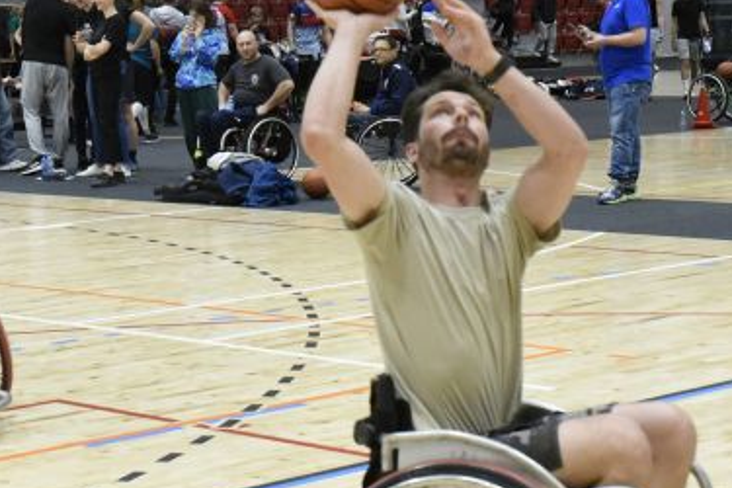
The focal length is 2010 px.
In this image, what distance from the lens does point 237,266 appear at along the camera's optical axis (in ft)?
31.7

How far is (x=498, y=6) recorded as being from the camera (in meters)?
28.0

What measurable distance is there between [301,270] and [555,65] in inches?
748

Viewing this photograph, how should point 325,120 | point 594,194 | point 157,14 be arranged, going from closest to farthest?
point 325,120 → point 594,194 → point 157,14

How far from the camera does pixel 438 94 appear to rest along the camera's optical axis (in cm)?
344

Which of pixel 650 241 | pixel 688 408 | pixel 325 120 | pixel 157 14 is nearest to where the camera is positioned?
pixel 325 120

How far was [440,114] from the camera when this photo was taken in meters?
3.40

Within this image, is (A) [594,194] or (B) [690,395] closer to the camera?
(B) [690,395]

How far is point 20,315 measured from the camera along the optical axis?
327 inches

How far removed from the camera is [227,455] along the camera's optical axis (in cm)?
547

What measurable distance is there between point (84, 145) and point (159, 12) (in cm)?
263

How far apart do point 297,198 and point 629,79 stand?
241cm

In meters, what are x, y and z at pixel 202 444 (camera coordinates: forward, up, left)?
(5.64, -0.56, 0.46)

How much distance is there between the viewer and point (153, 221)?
11.9 meters

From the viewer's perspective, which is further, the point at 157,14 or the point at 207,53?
the point at 157,14

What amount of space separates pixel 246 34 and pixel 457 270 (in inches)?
416

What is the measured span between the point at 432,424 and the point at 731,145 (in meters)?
13.5

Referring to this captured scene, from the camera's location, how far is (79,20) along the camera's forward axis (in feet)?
47.2

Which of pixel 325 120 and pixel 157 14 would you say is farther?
pixel 157 14

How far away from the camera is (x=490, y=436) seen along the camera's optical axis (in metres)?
3.30

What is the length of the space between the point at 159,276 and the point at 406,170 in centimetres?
360

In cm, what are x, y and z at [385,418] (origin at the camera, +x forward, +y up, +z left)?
(333, -29, -3)

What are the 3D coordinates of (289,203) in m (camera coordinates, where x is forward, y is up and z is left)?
(12.64, 0.25, 0.48)
